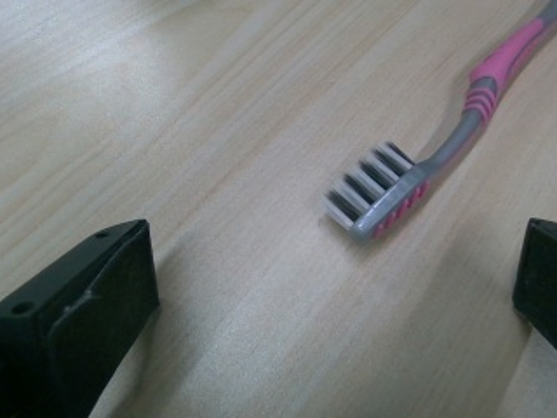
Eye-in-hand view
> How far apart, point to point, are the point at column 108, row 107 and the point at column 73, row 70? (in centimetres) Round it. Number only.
2
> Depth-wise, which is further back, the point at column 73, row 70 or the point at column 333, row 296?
point at column 73, row 70
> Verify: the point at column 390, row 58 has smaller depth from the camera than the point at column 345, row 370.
no
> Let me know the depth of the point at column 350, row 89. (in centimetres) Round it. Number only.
13
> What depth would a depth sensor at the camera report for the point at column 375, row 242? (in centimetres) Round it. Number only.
10
